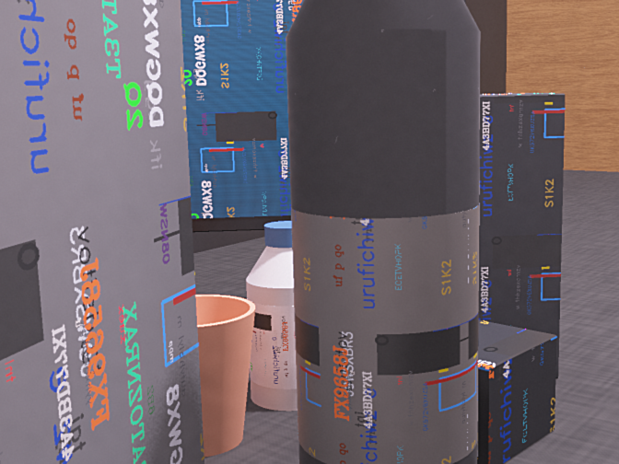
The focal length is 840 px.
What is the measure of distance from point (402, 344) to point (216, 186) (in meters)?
0.372

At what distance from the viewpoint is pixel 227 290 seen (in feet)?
2.911

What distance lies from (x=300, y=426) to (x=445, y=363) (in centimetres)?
8.0

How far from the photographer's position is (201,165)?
0.700m

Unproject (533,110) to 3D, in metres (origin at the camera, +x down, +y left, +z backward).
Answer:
(-0.082, -0.151, -0.563)

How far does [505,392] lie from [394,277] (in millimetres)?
143

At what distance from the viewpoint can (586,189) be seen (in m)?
1.614

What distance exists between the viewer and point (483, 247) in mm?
578

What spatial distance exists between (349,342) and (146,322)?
0.090 m

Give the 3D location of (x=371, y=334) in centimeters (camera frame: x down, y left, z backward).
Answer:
(4.4, -2.7, -36.2)

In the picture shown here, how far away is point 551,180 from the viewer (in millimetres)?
572

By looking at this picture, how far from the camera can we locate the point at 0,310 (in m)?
0.280

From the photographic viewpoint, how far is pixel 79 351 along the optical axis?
324mm

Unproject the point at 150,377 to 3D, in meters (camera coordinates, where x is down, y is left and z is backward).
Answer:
(0.065, 0.071, -0.375)

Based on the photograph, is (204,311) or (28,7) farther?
(204,311)

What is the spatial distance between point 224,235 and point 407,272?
0.971 metres

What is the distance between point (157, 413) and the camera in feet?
1.255

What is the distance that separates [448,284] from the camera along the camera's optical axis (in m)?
0.365

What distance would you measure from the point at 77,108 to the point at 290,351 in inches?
10.66
